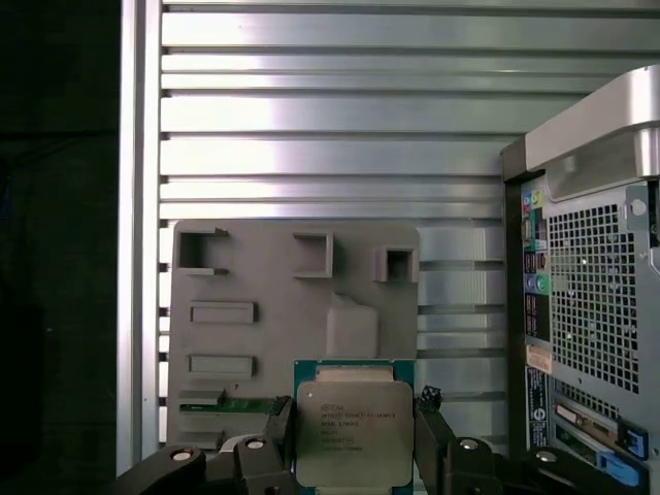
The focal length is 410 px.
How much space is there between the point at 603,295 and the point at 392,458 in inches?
7.63

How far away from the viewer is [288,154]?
37.3 cm

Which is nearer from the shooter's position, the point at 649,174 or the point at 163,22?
the point at 649,174

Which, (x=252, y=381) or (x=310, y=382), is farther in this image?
(x=252, y=381)

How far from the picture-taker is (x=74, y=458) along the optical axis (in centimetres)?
117.3

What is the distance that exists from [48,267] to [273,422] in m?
1.334

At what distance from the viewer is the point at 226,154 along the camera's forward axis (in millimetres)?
372

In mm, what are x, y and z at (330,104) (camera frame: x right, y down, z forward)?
(2, -136, 375)

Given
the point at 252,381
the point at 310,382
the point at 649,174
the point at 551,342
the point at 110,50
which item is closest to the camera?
the point at 310,382

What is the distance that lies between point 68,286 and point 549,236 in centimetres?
128.8

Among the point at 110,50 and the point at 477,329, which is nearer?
the point at 477,329

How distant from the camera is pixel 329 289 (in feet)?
1.190

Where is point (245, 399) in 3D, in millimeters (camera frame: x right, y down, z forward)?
(-72, 128, 356)

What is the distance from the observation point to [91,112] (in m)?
1.211

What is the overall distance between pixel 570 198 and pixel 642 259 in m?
0.077

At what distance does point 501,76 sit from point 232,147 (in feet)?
0.847

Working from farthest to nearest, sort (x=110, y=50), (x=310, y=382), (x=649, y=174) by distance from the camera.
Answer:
(x=110, y=50)
(x=649, y=174)
(x=310, y=382)

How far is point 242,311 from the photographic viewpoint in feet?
1.151

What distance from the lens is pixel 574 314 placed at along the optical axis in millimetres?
288

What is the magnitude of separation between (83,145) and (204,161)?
1.067 metres

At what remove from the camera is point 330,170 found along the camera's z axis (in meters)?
0.373

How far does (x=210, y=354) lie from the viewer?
35.7cm

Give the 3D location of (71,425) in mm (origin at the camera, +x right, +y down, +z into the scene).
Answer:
(-748, 502, 1176)
